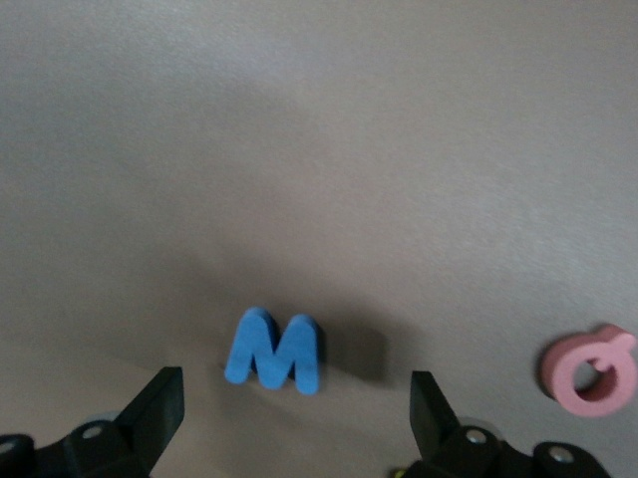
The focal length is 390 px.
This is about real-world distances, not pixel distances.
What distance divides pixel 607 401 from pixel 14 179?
25.5cm

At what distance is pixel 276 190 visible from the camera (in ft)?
0.494

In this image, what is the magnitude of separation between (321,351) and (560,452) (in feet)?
0.294

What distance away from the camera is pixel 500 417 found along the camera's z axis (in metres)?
0.164

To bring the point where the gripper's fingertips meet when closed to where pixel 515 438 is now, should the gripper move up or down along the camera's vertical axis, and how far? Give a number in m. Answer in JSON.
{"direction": "down", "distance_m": 0.022}

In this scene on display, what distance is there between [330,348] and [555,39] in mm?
144

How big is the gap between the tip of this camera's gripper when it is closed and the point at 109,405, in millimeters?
85

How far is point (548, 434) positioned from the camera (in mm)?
165

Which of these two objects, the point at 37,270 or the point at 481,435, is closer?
the point at 481,435

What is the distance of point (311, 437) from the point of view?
16.9 centimetres

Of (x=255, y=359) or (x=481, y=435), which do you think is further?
(x=255, y=359)

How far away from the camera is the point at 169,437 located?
138mm

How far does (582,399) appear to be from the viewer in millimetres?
155

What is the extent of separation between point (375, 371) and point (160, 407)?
0.274 ft

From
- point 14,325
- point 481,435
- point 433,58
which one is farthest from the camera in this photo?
point 14,325

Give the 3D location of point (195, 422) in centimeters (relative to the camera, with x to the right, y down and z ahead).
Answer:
(-5.6, 7.9, 16.9)

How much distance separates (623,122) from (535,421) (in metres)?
0.125

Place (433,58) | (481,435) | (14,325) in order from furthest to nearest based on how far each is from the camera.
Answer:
1. (14,325)
2. (433,58)
3. (481,435)

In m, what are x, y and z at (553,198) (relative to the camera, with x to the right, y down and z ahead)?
(0.089, -0.017, 0.147)

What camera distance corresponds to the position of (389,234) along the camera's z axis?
5.98 inches

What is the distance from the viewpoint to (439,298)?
0.156 m

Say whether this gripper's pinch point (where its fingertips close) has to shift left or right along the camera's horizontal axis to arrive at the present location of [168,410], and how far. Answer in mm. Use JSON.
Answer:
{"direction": "left", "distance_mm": 45}

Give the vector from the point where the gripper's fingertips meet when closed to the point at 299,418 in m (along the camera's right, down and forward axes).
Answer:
(0.001, 0.014, 0.003)

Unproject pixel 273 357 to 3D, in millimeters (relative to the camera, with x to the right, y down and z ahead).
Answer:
(-20, 46, 156)

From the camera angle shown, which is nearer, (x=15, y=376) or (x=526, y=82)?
(x=526, y=82)

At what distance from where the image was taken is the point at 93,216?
0.509ft

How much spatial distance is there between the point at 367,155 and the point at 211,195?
62mm
